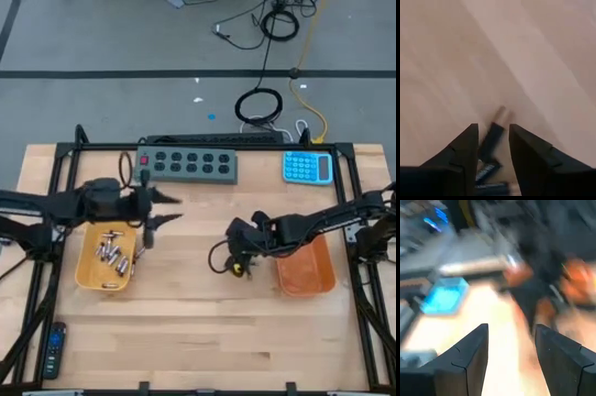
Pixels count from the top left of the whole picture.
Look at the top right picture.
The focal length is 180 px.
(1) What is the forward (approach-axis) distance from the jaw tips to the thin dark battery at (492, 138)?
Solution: 2.6 cm
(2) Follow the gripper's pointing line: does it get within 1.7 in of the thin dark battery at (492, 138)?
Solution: yes
